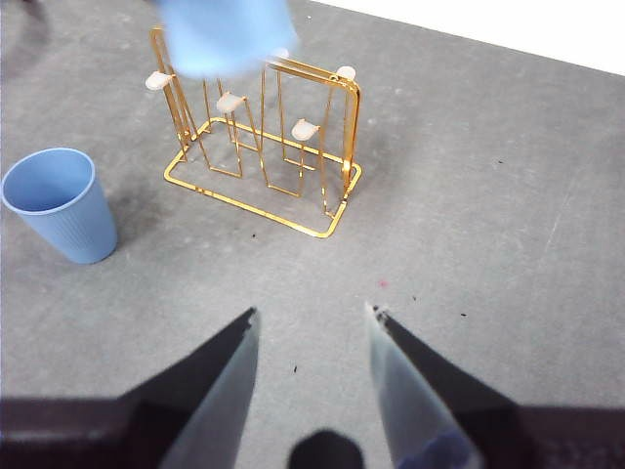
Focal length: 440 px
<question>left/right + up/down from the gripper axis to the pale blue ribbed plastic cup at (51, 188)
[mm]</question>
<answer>left by 275, then down by 49</answer>
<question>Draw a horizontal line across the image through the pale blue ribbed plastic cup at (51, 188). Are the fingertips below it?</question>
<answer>yes</answer>
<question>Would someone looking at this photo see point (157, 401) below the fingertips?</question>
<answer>yes</answer>
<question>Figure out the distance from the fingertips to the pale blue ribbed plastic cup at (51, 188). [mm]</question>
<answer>428</answer>
